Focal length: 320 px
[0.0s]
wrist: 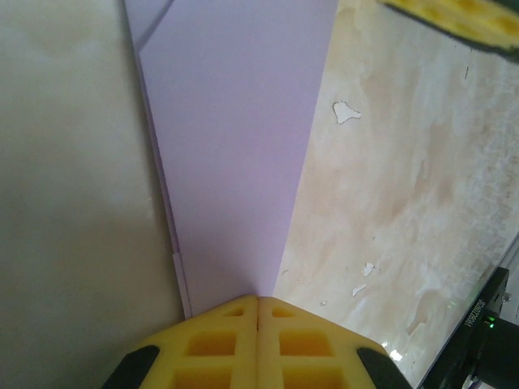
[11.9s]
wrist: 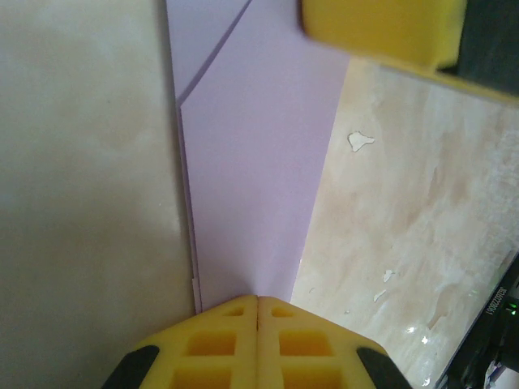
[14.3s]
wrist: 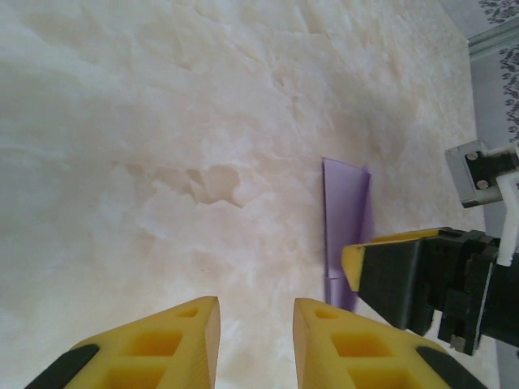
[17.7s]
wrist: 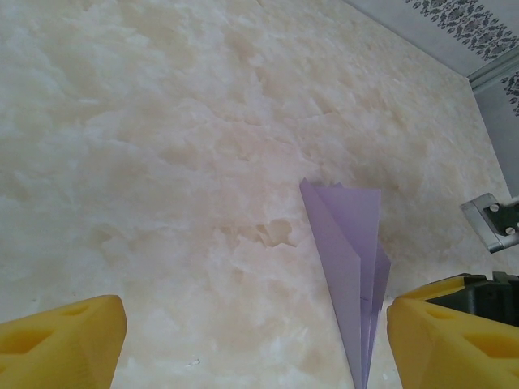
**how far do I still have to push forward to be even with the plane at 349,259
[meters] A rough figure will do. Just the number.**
0.17

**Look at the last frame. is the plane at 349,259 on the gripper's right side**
Yes

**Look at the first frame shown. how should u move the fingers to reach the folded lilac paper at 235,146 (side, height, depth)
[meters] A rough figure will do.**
0.01 to the left, then 0.05 up, then 0.00 forward

